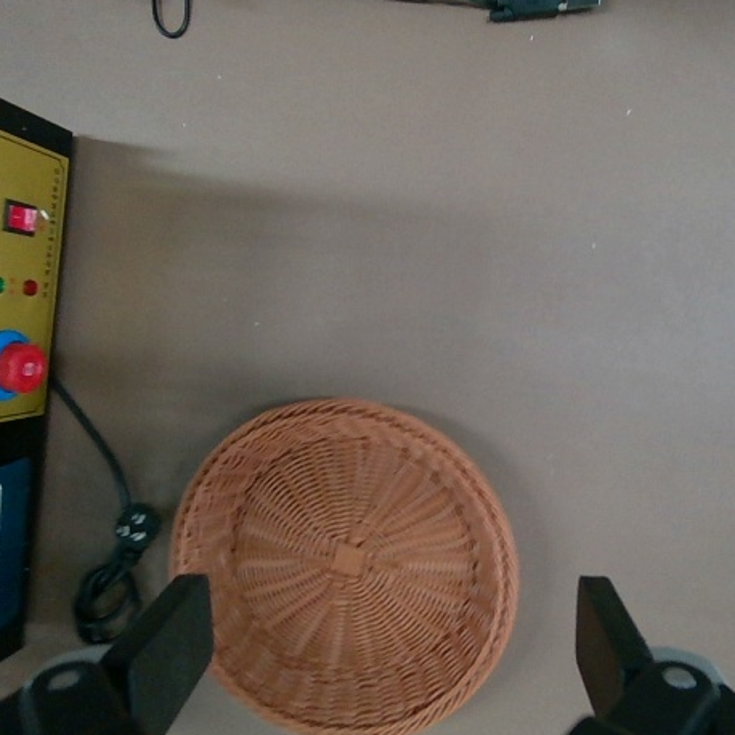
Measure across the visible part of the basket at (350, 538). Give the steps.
Actual size ≈ 29.0 cm
Edges: (284, 408), (414, 731)
Apparent size = √((414 - 284)² + (731 - 408)²) = 348 px
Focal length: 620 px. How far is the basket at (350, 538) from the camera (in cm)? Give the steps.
Depth = focal length · actual size / apparent size = 620 · 29.0 / 348 = 51.7 cm
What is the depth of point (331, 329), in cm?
55.0
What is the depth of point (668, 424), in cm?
53.1
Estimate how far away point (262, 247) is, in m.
0.55
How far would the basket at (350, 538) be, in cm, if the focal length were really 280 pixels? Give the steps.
Depth = focal length · actual size / apparent size = 280 · 29.0 / 348 = 23.3 cm
